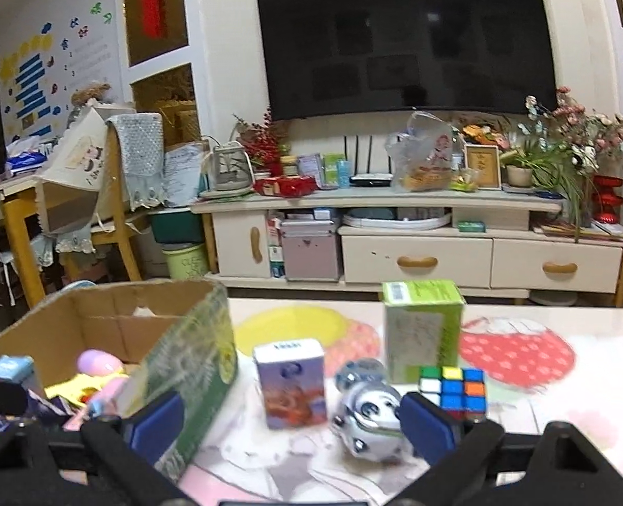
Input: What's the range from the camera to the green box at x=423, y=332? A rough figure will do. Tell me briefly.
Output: Somewhere near 30 cm.
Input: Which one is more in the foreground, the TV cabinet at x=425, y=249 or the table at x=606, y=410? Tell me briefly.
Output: The table.
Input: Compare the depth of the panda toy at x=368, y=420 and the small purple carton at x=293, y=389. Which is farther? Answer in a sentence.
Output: The small purple carton is more distant.
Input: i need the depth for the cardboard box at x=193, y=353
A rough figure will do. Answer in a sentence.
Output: It's about 25 cm away.
